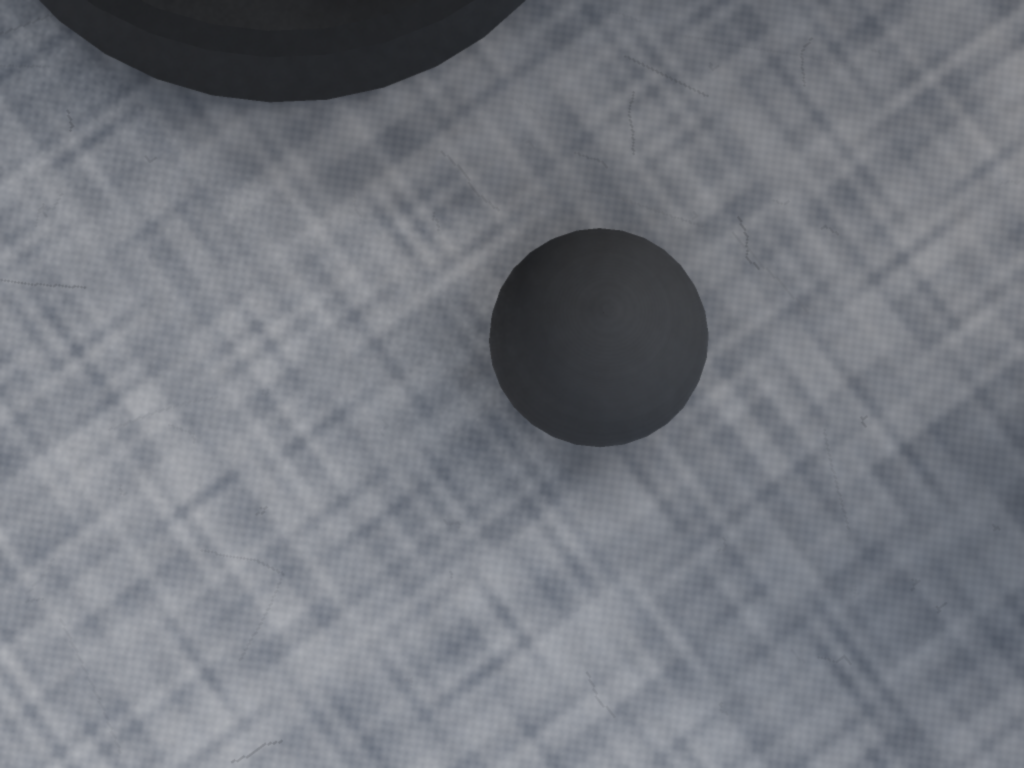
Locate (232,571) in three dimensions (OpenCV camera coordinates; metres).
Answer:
(-0.055, 0.037, 0.614)

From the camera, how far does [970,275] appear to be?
63.7cm

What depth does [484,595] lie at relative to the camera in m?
0.615

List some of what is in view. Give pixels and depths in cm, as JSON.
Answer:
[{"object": "ball", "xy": [598, 337], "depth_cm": 58.6}]

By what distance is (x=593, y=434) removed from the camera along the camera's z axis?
1.959 ft

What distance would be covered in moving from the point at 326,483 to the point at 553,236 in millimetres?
69

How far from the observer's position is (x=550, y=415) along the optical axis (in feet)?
1.953

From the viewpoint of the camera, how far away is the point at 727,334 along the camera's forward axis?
63.1 cm

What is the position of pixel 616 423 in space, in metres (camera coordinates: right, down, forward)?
(0.020, 0.008, 0.594)

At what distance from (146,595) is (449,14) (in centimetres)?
12.9

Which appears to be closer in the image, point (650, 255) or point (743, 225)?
point (650, 255)

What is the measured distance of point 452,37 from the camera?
0.626 meters

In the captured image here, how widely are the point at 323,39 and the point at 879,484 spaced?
0.468 ft

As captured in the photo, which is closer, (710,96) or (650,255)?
(650,255)

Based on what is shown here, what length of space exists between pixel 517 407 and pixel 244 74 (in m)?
0.087

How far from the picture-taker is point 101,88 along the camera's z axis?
2.086 ft

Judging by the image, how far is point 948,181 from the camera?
642mm
